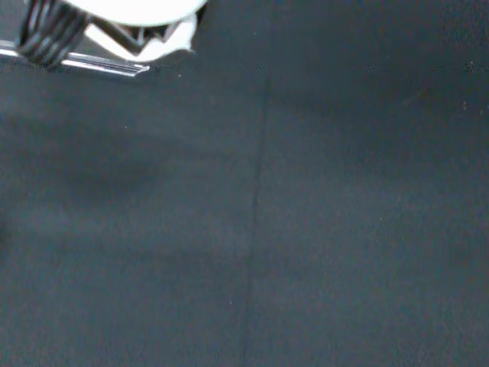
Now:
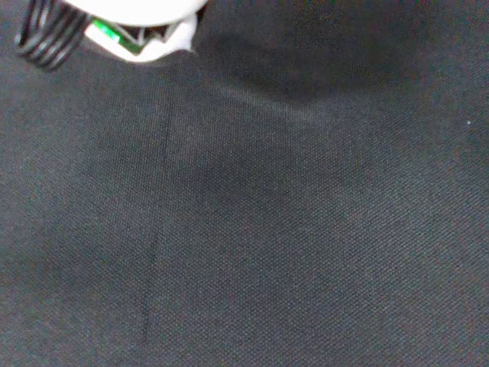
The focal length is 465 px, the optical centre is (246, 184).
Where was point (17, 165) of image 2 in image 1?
[190, 208]
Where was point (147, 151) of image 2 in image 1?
[247, 210]
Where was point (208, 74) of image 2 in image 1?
[273, 178]
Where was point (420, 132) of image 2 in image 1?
[363, 218]
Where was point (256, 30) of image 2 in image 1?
[295, 160]
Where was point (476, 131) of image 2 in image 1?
[385, 221]
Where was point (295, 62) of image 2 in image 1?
[312, 178]
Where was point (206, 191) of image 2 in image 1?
[273, 231]
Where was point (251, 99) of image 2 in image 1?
[293, 192]
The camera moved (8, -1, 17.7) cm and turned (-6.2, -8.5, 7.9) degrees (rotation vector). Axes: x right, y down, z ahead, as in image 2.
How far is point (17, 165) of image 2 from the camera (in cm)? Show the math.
Match in image 1: (190, 208)
Lens distortion: small
Without the rotation = (190, 208) rotated by (6.2, 8.5, -7.9) degrees = (259, 160)
Parallax in x = 259 - 17 = 242 px
Pixels from centre = 259 - 246 = 13 px
Depth = (focal length · move right - pixels from centre · move ahead) / parallax = (465 · 8 - 13 · 17.7) / 242 = (3720 - 230.1) / 242 = 3489.9 / 242 = 14.4 cm
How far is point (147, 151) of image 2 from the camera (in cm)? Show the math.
Match in image 1: (247, 210)
Lens distortion: small
Without the rotation = (247, 210) rotated by (6.2, 8.5, -7.9) degrees = (316, 155)
Parallax in x = 316 - 147 = 169 px
Pixels from centre = 316 - 246 = 70 px
Depth = (focal length · move right - pixels from centre · move ahead) / parallax = (465 · 8 - 70 · 17.7) / 169 = (3720 - 1239) / 169 = 2481 / 169 = 14.7 cm
